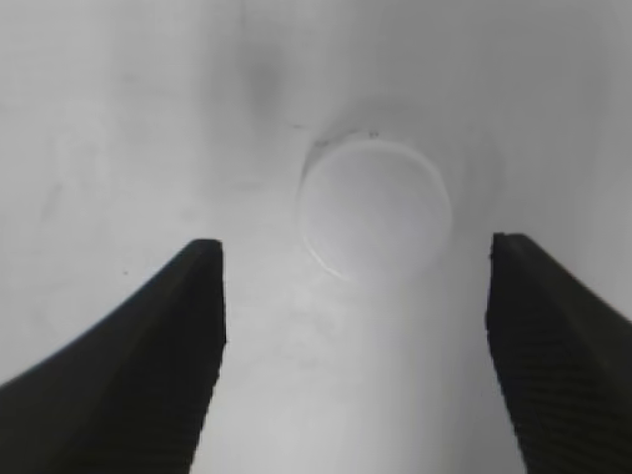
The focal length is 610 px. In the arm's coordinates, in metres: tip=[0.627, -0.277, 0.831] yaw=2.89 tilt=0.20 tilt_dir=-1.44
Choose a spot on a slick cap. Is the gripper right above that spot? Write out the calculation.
Slick cap: pixel (375, 208)
Spot straight below the gripper: (367, 214)
Error right in the picture ≈ 0.003 m
Error up in the picture ≈ 0.002 m
Picture right, in the arm's axes = (cos(yaw), sin(yaw)) = (cos(2.89), sin(2.89)) = (-0.969, 0.249)
Picture up, in the arm's axes = (-sin(yaw), cos(yaw)) = (-0.249, -0.969)
Move = error right × picture right + error up × picture up = 0.003 × (-0.969, 0.249) + 0.002 × (-0.249, -0.969) = (-0.003, -0.001) m
Target = tip + move = (0.627, -0.277) + (-0.003, -0.001) = (0.624, -0.278) m
Distance to move = √((-0.003)² + (-0.001)²) = 0.003 m
Lined up (within 0.02 m)? 0.003 < 0.02, so yes
